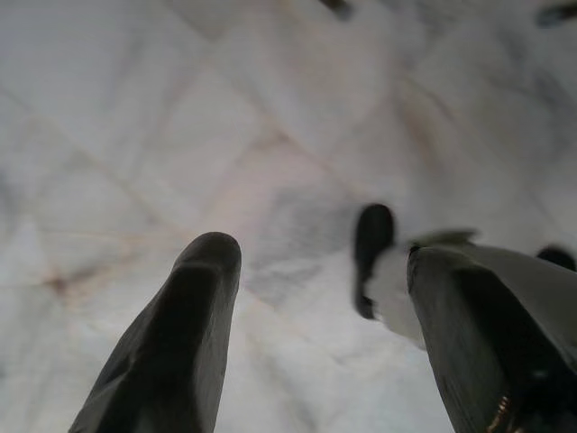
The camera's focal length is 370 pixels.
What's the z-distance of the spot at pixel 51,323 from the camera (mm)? 697 mm.
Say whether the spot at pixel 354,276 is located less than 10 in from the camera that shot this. Nope.
